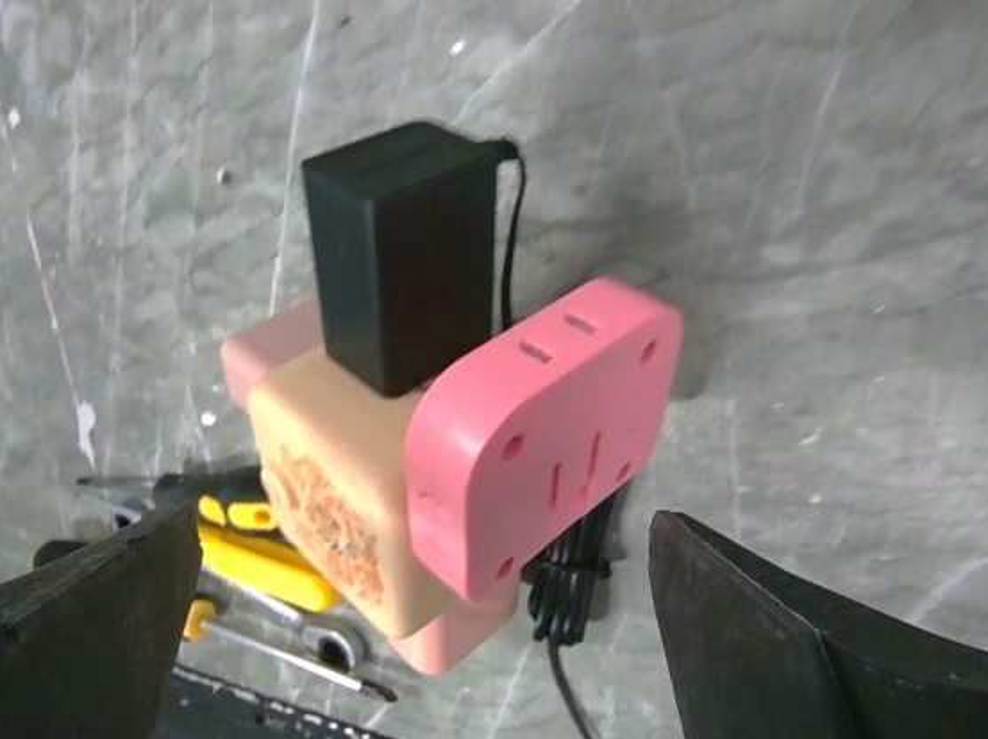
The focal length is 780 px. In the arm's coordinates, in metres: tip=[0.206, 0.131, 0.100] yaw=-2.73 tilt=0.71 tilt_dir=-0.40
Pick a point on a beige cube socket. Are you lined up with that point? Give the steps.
Beige cube socket: pixel (327, 427)
Going straight down, the gripper lands at: (425, 521)
Gap right in the image ≈ -0.033 m
Gap up in the image ≈ 0.010 m
Image right, in the arm's axes = (cos(yaw), sin(yaw)) = (cos(-2.73), sin(-2.73)) = (-0.916, -0.400)
Image up, in the arm's axes = (-sin(yaw), cos(yaw)) = (0.400, -0.916)
Move = gap right · image right + gap up · image up = -0.033 · (-0.916, -0.400) + 0.010 · (0.400, -0.916) = (0.034, 0.004) m
Goal = tip + move = (0.206, 0.131) + (0.034, 0.004) = (0.240, 0.135) m
Distance to move = √(0.034² + 0.004²) = 0.034 m
Lined up (within 0.02 m)? 0.034 ≥ 0.02, so no
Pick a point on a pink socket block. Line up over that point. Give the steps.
Pink socket block: pixel (538, 418)
Going straight down, the gripper lands at: (425, 521)
Gap right in the image ≈ 0.018 m
Gap up in the image ≈ 0.022 m
Image right, in the arm's axes = (cos(yaw), sin(yaw)) = (cos(-2.73), sin(-2.73)) = (-0.916, -0.400)
Image up, in the arm's axes = (-sin(yaw), cos(yaw)) = (0.400, -0.916)
Move = gap right · image right + gap up · image up = 0.018 · (-0.916, -0.400) + 0.022 · (0.400, -0.916) = (-0.008, -0.027) m
Goal = tip + move = (0.206, 0.131) + (-0.008, -0.027) = (0.198, 0.104) m
Distance to move = √((-0.008)² + (-0.027)²) = 0.028 m
Already lined up (within 0.02 m)? 0.028 ≥ 0.02, so no
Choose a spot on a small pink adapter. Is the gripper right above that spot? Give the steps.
Small pink adapter: pixel (281, 338)
Going straight down, the gripper lands at: (425, 521)
Gap right in the image ≈ -0.088 m
Gap up in the image ≈ 0.011 m
Image right, in the arm's axes = (cos(yaw), sin(yaw)) = (cos(-2.73), sin(-2.73)) = (-0.916, -0.400)
Image up, in the arm's axes = (-sin(yaw), cos(yaw)) = (0.400, -0.916)
Move = gap right · image right + gap up · image up = -0.088 · (-0.916, -0.400) + 0.011 · (0.400, -0.916) = (0.085, 0.025) m
Goal = tip + move = (0.206, 0.131) + (0.085, 0.025) = (0.291, 0.156) m
Distance to move = √(0.085² + 0.025²) = 0.089 m
Lined up (within 0.02 m)? 0.089 ≥ 0.02, so no
